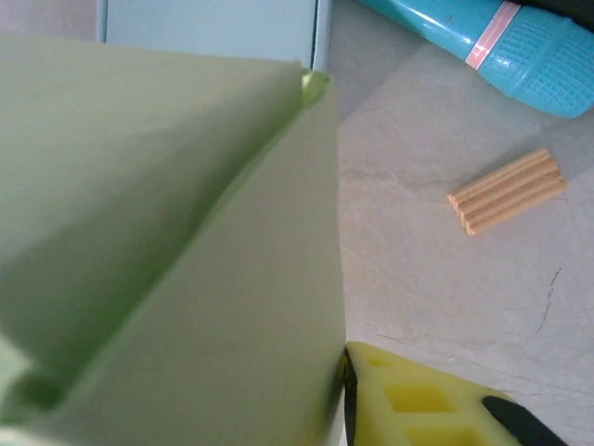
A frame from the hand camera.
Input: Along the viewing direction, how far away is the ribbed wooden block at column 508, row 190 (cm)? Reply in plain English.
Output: The ribbed wooden block at column 508, row 190 appears at a camera distance of 22.0 cm.
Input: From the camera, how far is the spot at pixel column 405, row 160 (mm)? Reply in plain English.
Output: The spot at pixel column 405, row 160 sits 246 mm from the camera.
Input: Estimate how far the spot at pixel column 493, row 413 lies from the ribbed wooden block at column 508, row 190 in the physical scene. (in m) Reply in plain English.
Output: The segment joining the ribbed wooden block at column 508, row 190 and the spot at pixel column 493, row 413 has a length of 0.195 m.
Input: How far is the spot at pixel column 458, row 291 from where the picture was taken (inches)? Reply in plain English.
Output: From the viewpoint of this photo, the spot at pixel column 458, row 291 is 9.5 in away.
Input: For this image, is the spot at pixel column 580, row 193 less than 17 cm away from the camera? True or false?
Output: False
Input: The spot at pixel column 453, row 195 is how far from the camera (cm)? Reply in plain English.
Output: In camera coordinates, the spot at pixel column 453, row 195 has a depth of 22.8 cm.
